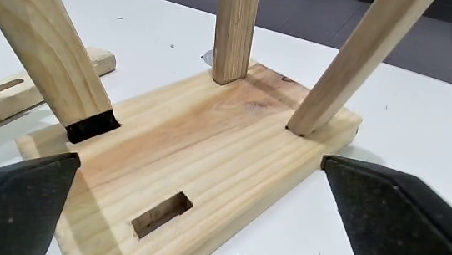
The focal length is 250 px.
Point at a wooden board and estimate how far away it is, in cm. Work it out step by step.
Pixel: (209, 143)
Endpoints: (57, 237), (354, 114)
Apparent size = √((354 - 57)² + (237 - 114)²) = 321 px
Physical size ≈ 23.0 cm
Depth = focal length · physical size / apparent size = 250 · 23.0 / 321 = 17.9 cm
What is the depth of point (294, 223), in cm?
16.8
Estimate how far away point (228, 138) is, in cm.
18.9
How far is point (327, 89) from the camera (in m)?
0.171
